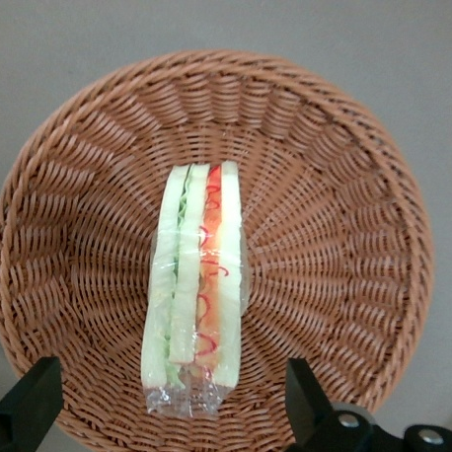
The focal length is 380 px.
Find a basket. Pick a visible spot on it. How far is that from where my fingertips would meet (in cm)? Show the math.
Where the fingertips would meet: pixel (176, 364), depth ≈ 16.3 cm
Basket: pixel (331, 227), depth ≈ 28.9 cm
Ahead = object depth - fingertip depth = 28.9 - 16.3 = 12.6 cm
Right of the fingertips ≈ 10.7 cm
Down from the fingertips ≈ -6.3 cm
Straight-line distance = √(ahead² + right² + down²) = √(12.6² + 10.7² + (-6.3)²) = 17.7 cm
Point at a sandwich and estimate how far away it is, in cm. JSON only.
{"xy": [194, 286], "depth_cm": 20.6}
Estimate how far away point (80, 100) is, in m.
0.232
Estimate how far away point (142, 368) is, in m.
0.186
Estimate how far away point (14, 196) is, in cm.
24.0
